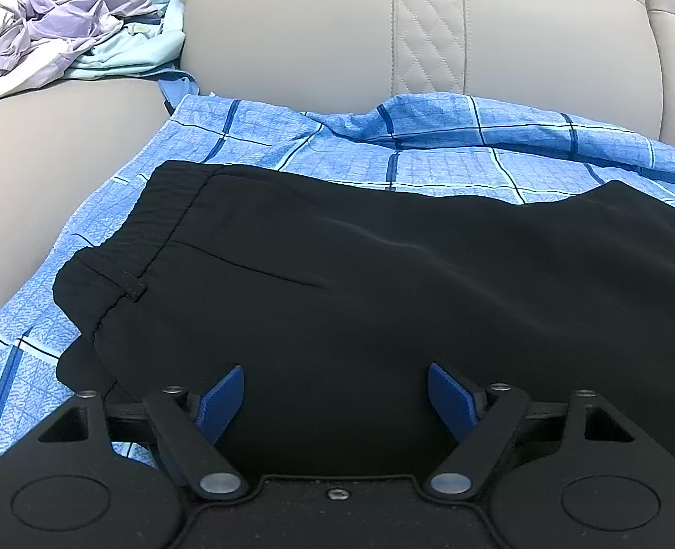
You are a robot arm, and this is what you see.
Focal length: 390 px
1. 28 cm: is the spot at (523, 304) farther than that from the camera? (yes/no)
no
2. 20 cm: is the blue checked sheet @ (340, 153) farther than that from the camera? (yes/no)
yes
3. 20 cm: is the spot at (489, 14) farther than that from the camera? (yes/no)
yes
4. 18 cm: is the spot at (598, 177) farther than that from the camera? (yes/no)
yes
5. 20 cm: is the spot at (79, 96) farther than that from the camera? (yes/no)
yes
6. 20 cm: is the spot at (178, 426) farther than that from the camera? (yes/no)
no
